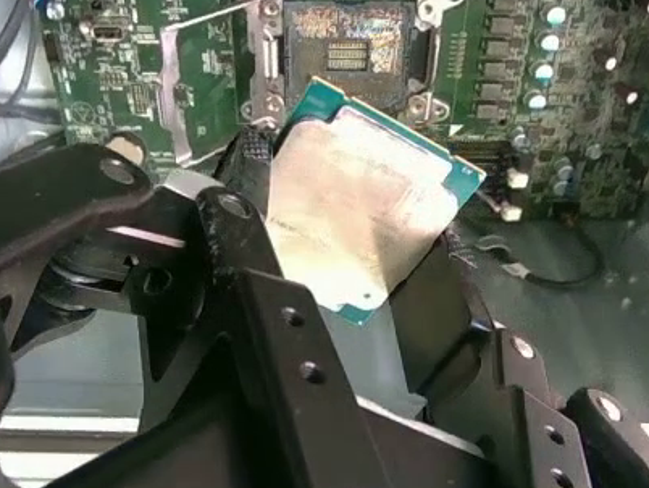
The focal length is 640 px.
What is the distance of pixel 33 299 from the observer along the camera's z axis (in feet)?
0.317

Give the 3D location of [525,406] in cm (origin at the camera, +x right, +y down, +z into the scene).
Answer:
(3.0, 2.4, 9.6)

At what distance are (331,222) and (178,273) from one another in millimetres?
47

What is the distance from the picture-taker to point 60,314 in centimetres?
9.7

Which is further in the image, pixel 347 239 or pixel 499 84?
pixel 499 84

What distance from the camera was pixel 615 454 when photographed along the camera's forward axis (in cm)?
10.3

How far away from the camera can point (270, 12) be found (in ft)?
0.935

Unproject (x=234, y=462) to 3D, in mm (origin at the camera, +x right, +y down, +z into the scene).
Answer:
(-10, 24, 70)

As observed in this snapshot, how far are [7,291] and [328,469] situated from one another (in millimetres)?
46

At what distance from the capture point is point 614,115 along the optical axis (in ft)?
1.057

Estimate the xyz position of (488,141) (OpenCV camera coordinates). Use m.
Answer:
(0.083, -0.052, 0.328)

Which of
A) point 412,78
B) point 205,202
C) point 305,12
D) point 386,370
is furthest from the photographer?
point 412,78

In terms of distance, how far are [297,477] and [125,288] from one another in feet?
0.171

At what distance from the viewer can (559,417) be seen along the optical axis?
0.322ft

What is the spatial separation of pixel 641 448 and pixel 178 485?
7.8cm

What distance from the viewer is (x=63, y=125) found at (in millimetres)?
322

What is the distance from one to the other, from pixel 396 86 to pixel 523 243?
0.356 feet

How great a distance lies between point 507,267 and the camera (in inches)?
12.86

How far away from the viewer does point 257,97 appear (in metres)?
0.309

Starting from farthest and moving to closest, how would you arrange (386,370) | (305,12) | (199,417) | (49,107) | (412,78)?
(49,107), (412,78), (305,12), (386,370), (199,417)

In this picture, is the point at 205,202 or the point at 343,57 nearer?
the point at 205,202

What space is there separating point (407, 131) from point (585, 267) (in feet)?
0.722
